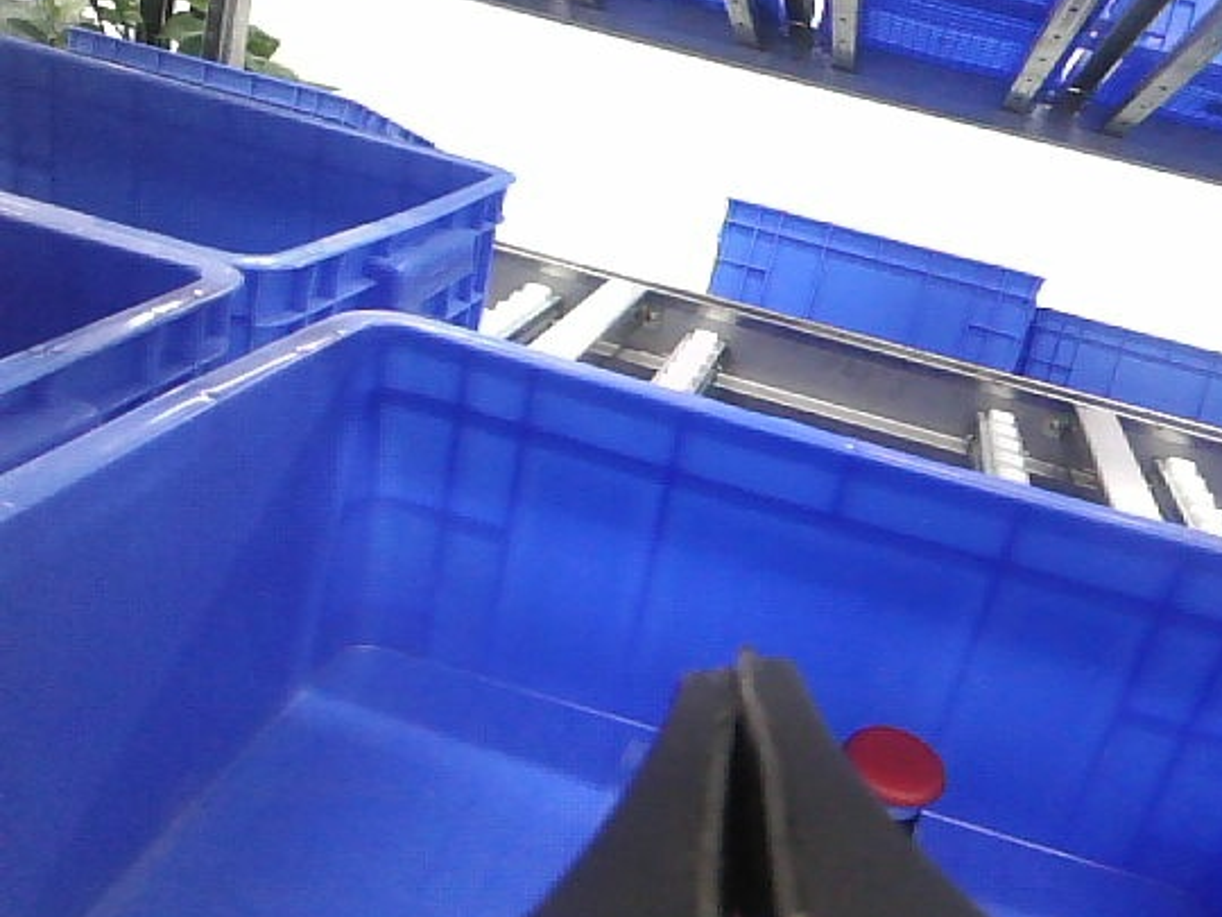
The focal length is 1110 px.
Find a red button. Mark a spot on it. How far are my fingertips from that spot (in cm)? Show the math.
Where the fingertips would meet: at (745, 751), depth ~ 11.7 cm
Red button: at (897, 764), depth ~ 40.7 cm
Forward = object depth - fingertip depth = 40.7 - 11.7 = 29.0 cm
Right of the fingertips ~ 6.3 cm
Down from the fingertips ~ 8.4 cm
Distance = sqrt(forward**2 + right**2 + down**2) = sqrt(29.0**2 + 6.3**2 + 8.4**2) = 30.8 cm
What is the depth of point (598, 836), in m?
0.082
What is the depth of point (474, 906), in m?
0.398
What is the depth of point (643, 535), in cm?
46.7
